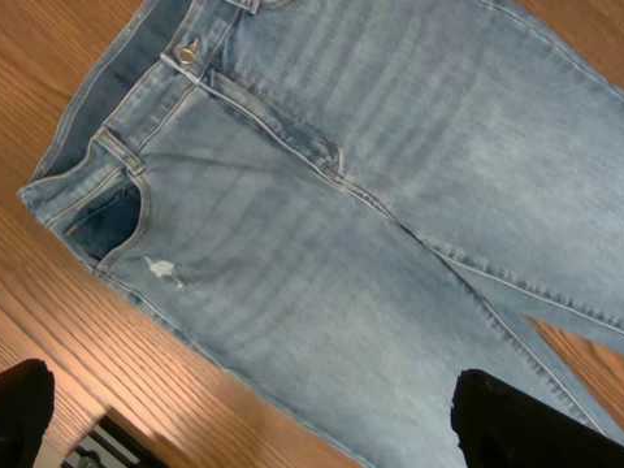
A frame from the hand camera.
Operator: how far forward must the claw go to be level with the denim
In cm, please. No need to be exact.
Robot: 30
Operator: Does the denim lie left or right of the jaws?
Robot: right
